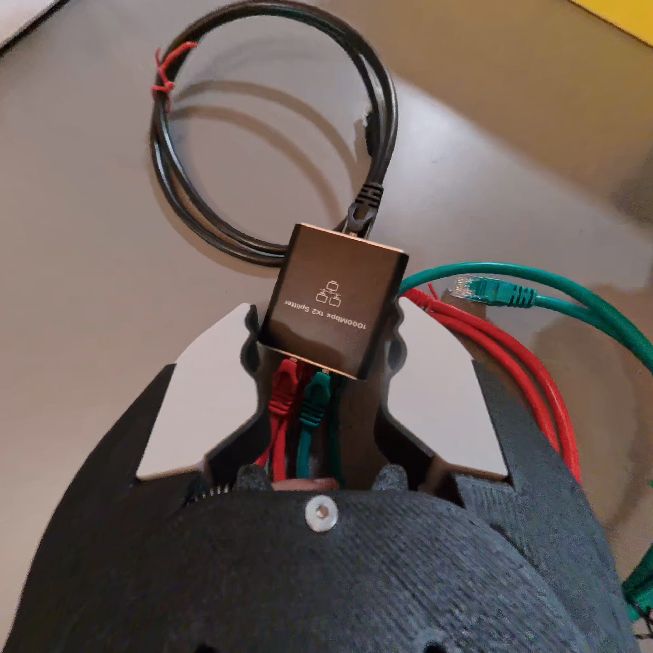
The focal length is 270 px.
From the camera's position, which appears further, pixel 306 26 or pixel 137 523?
pixel 306 26

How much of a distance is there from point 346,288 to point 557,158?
0.183 m

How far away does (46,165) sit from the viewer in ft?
0.506

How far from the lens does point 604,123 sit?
0.187 m

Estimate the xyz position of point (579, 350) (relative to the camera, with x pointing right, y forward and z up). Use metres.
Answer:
(0.145, 0.157, -0.014)

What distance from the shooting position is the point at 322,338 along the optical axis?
4.65 inches

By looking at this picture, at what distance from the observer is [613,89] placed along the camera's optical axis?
0.193m

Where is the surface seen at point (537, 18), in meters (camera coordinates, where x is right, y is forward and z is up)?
(0.154, 0.200, 0.224)

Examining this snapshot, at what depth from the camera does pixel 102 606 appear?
4.0 centimetres

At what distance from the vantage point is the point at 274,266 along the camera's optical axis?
154mm

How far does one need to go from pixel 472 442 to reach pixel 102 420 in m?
0.160

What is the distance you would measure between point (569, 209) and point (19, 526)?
33.8 centimetres

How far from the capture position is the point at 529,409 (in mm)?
149

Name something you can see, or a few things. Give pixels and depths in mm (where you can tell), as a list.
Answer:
- black switch (332, 300): 118 mm
- red plug (282, 392): 131 mm
- loose green plug (491, 291): 148 mm
- black cord (365, 208)

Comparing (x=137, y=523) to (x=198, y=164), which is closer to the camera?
(x=137, y=523)

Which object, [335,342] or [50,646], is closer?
[50,646]

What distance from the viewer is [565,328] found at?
159 millimetres

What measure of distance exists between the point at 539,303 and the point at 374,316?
0.332ft
